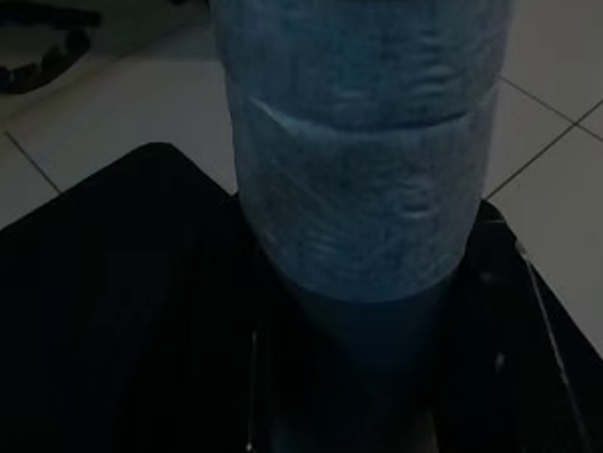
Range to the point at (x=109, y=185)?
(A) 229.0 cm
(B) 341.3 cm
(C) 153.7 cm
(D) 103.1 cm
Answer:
D
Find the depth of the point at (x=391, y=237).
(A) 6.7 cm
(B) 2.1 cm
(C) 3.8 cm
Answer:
A
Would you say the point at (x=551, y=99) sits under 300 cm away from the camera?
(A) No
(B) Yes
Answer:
B
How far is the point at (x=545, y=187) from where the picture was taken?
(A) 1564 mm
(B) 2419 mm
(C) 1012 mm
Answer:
C
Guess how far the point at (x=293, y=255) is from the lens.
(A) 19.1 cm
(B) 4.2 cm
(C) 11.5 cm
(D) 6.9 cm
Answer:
D
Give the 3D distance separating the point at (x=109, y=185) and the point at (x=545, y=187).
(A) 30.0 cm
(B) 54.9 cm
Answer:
B
